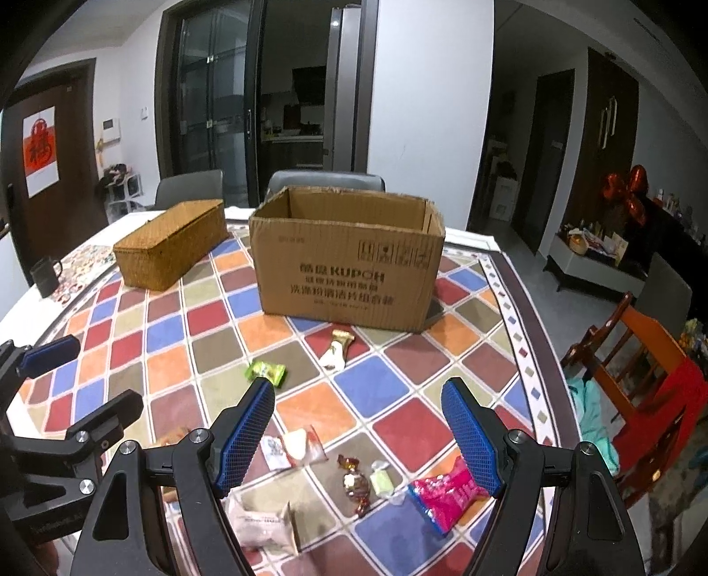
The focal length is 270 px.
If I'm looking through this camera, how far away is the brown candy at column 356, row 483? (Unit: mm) ~201 mm.
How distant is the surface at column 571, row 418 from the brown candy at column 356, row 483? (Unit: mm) ~284 mm.
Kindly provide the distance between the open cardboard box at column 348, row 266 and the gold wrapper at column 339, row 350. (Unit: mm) ~102 mm.
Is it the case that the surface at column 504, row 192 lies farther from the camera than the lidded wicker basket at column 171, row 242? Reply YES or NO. YES.
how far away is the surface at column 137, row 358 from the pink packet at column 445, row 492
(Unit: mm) ~416 mm.
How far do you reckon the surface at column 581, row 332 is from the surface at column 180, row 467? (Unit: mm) ~2207 mm.
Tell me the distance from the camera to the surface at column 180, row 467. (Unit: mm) ~53 mm.
